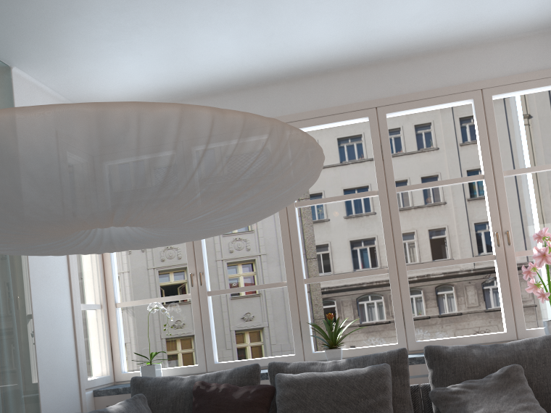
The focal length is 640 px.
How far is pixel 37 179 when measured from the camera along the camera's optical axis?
1.54 m

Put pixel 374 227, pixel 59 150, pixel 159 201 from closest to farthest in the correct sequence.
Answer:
pixel 59 150 < pixel 159 201 < pixel 374 227

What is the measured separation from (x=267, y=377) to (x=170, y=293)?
200ft

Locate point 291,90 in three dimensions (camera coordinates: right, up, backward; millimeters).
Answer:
(114, 794, -4551)

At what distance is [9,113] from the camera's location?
4.71 feet

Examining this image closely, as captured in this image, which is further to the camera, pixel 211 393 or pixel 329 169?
pixel 329 169

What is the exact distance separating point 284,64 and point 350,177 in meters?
57.0

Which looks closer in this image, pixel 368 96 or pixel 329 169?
pixel 368 96

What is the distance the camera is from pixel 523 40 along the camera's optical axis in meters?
4.30

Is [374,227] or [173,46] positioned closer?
[173,46]

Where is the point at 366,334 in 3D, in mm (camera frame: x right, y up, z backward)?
(8384, -11761, -58107)

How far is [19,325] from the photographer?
3.50 metres

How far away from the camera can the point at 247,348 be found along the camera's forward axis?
2387 inches

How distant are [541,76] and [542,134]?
5157 centimetres

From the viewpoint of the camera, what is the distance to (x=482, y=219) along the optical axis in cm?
5539

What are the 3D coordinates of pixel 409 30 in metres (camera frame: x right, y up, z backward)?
(0.82, 1.07, -4.05)

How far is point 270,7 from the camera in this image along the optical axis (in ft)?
11.7

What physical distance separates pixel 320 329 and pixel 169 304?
6112 cm

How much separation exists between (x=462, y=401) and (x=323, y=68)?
2.40 metres

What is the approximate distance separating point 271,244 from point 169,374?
57.3m

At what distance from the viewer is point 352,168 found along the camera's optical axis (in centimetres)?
6084

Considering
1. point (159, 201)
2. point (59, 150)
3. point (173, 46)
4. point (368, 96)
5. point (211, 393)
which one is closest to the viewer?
point (59, 150)

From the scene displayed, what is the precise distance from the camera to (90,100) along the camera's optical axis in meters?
4.56
